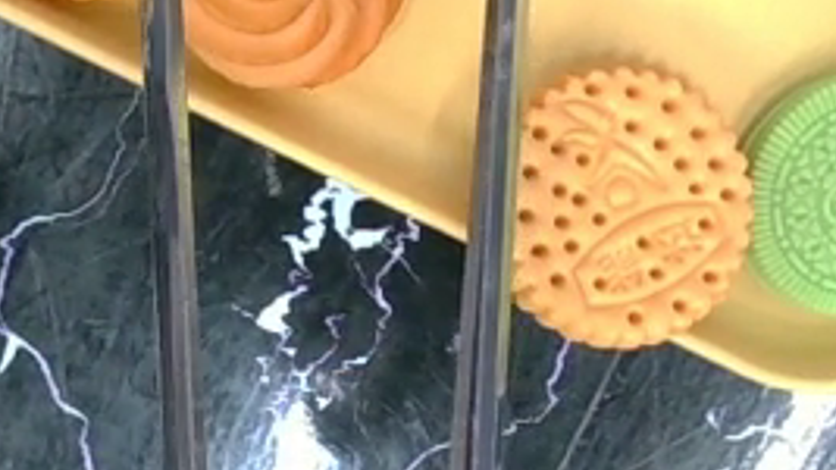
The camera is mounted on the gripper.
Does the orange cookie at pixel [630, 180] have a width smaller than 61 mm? yes
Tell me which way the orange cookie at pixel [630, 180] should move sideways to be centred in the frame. left
